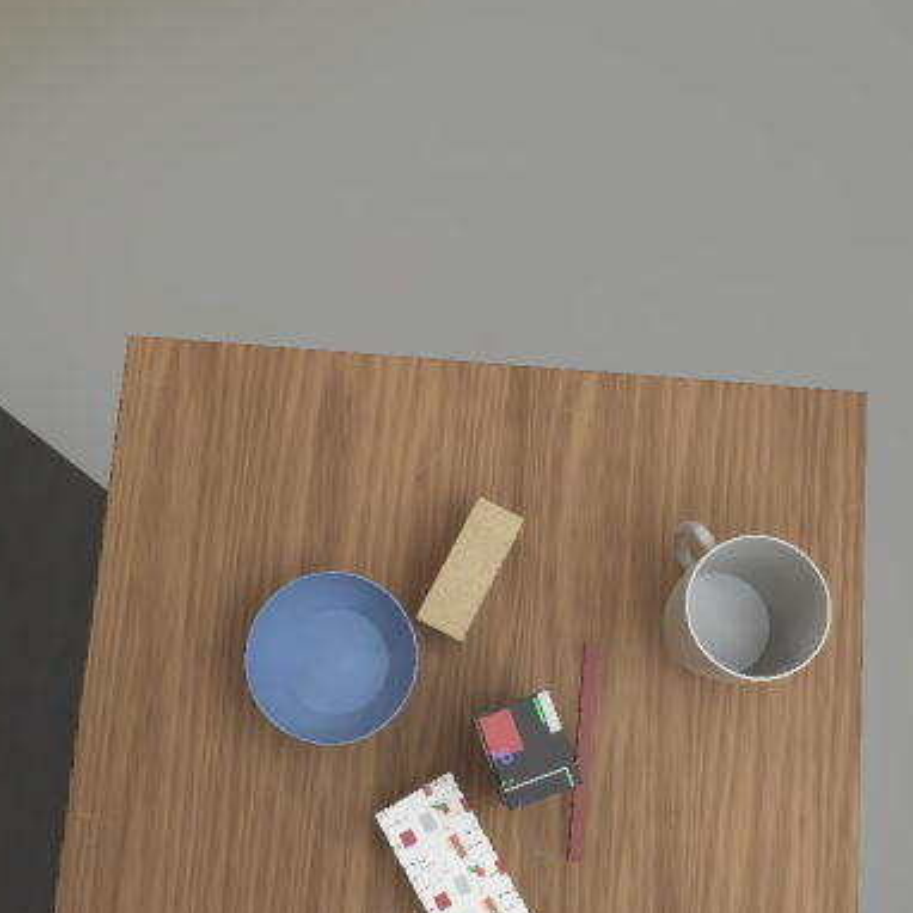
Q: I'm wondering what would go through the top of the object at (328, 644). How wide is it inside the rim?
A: around 125 mm
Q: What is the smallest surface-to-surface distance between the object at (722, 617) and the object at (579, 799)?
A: around 52 mm
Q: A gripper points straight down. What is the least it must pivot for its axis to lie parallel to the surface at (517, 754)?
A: around 90 degrees
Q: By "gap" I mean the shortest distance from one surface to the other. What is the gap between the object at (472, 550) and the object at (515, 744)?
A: around 54 mm
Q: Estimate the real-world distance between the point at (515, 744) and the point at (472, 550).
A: around 156 mm
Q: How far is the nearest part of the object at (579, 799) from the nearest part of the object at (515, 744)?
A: around 6 mm
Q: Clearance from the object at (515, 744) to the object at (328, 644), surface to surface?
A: around 49 mm
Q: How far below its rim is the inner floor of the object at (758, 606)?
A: around 126 mm
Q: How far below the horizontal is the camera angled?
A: around 77 degrees
